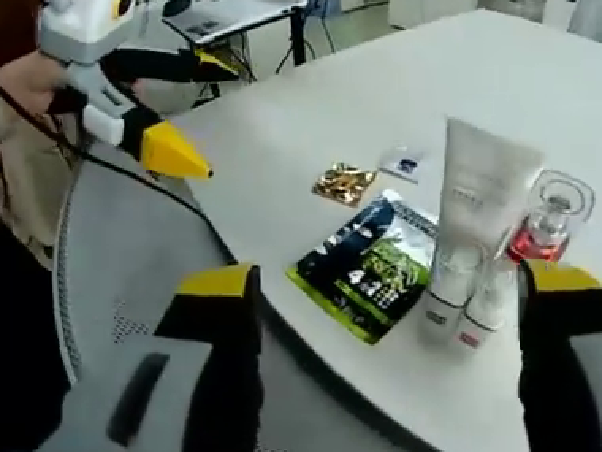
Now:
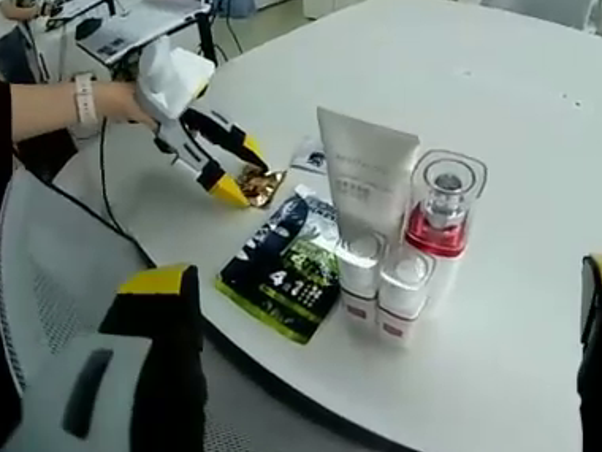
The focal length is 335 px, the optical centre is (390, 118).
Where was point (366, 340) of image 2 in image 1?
[436, 346]
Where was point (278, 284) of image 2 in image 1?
[354, 283]
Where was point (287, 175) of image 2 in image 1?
[376, 177]
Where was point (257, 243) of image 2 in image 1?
[338, 240]
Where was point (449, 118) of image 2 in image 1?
[536, 141]
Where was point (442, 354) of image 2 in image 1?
[505, 370]
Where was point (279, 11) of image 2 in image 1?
[363, 16]
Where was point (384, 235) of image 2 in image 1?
[487, 246]
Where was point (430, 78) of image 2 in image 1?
[519, 100]
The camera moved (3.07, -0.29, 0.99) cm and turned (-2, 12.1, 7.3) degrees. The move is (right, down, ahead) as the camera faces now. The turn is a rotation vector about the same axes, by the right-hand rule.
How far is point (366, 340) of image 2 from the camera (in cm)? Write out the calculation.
Same point in image 1: (436, 346)
Lens distortion: too large to triangulate
Depth ≈ 23.0 cm
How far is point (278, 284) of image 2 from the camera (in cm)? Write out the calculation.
Same point in image 1: (354, 283)
Lens distortion: too large to triangulate
Depth ≈ 26.6 cm
